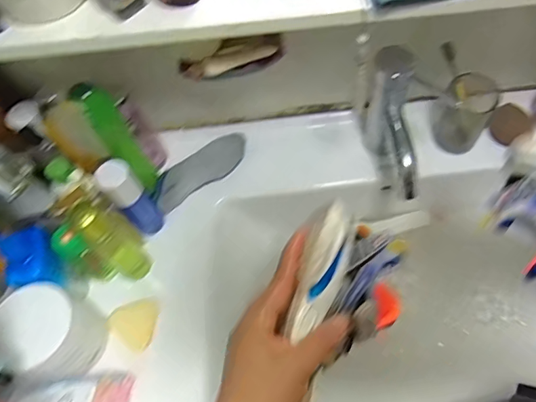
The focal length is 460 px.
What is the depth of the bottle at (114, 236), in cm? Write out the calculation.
Edges: (74, 205), (146, 275)
Actual size ≈ 12.1 cm
Size in the image = √((146 - 74)² + (275 - 205)²) = 100 px
Depth = focal length × actual size / size in the image = 460 × 12.1 / 100 = 55.7 cm
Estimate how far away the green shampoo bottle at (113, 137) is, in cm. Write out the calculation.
Edges: (75, 84), (156, 189)
Actual size ≈ 16.4 cm
Size in the image = √((156 - 75)² + (189 - 84)²) = 133 px
Depth = focal length × actual size / size in the image = 460 × 16.4 / 133 = 56.7 cm
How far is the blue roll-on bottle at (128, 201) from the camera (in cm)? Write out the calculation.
Edges: (104, 162), (154, 234)
Actual size ≈ 11.2 cm
Size in the image = √((154 - 104)² + (234 - 162)²) = 88 px
Depth = focal length × actual size / size in the image = 460 × 11.2 / 88 = 58.5 cm
